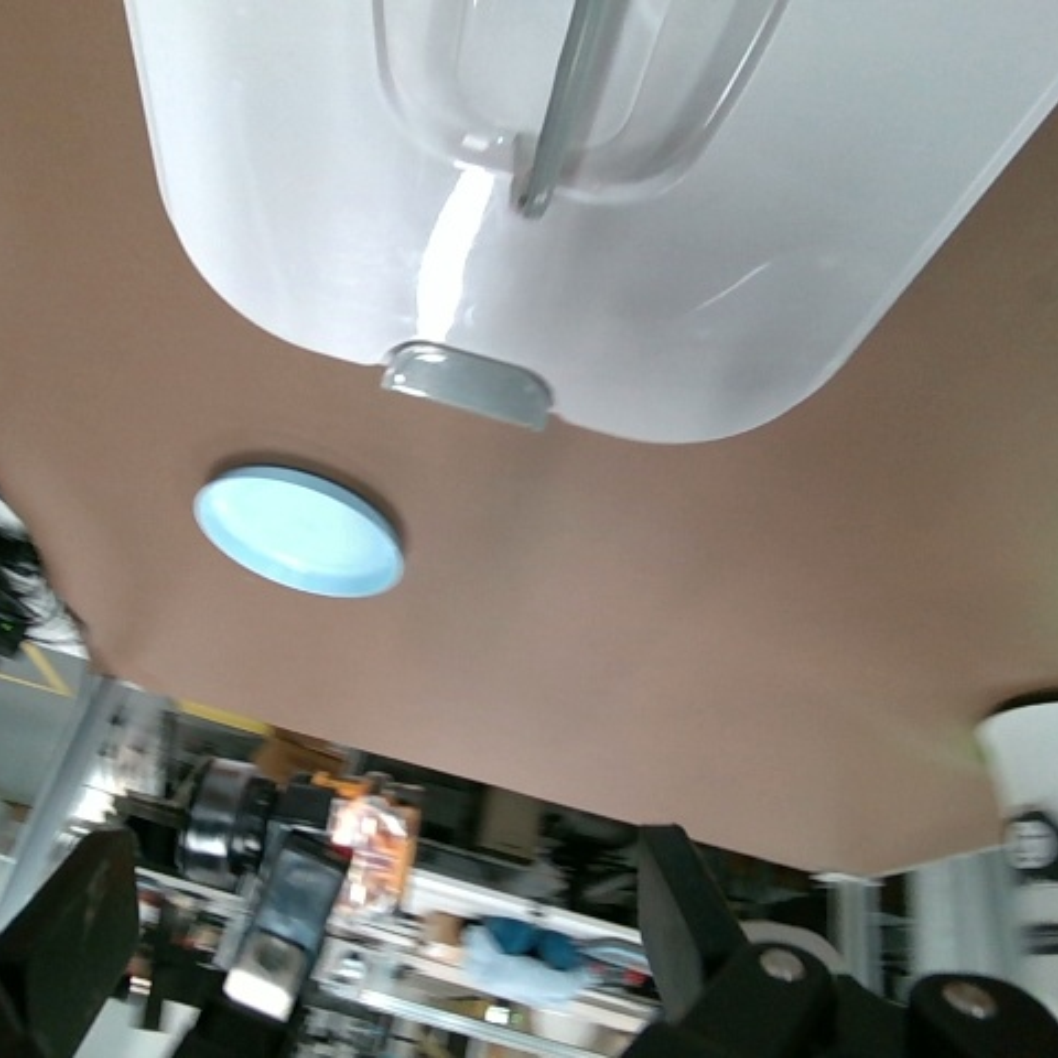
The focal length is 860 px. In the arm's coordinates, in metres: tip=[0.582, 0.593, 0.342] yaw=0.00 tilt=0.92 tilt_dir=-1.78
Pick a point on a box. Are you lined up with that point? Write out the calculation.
Box: pixel (613, 265)
Going straight down, the gripper lands at: (561, 227)
Error right in the picture ≈ 0.018 m
Error up in the picture ≈ -0.010 m
Picture right, in the arm's axes = (cos(yaw), sin(yaw)) = (cos(0.00), sin(0.00)) = (1.000, 0.000)
Picture up, in the arm's axes = (-sin(yaw), cos(yaw)) = (0.000, 1.000)
Move = error right × picture right + error up × picture up = 0.018 × (1.000, 0.000) + (-0.010) × (0.000, 1.000) = (0.018, -0.010) m
Target = tip + move = (0.582, 0.593) + (0.018, -0.010) = (0.600, 0.583) m
Length of the move = √(0.018² + (-0.010)²) = 0.021 m
Lined up (within 0.02 m)? 0.021 ≥ 0.02, so no
